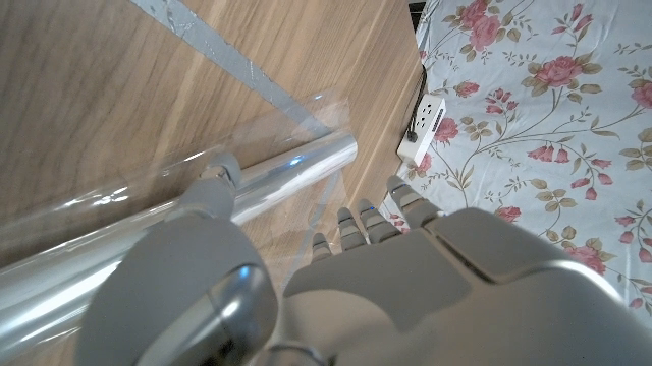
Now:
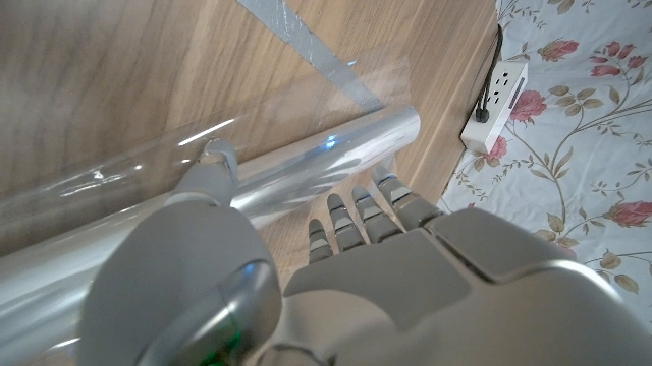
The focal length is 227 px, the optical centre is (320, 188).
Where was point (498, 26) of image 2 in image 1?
[423, 67]
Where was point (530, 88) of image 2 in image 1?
[448, 116]
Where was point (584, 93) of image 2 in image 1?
[481, 124]
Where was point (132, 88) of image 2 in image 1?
[132, 128]
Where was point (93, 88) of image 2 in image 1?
[102, 129]
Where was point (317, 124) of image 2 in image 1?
[276, 148]
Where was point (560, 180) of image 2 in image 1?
[465, 189]
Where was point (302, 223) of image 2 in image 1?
[263, 225]
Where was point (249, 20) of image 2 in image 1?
[223, 76]
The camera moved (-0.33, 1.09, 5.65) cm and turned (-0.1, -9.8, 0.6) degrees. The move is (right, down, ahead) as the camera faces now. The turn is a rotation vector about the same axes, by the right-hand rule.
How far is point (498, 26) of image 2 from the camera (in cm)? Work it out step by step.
Same point in image 1: (423, 67)
Lens distortion: small, but non-square pixels can throw off triangulation
Estimated depth ≈ 37.1 cm
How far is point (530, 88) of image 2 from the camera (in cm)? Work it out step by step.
Same point in image 1: (448, 116)
Lens distortion: small, but non-square pixels can throw off triangulation
Estimated depth ≈ 43.3 cm
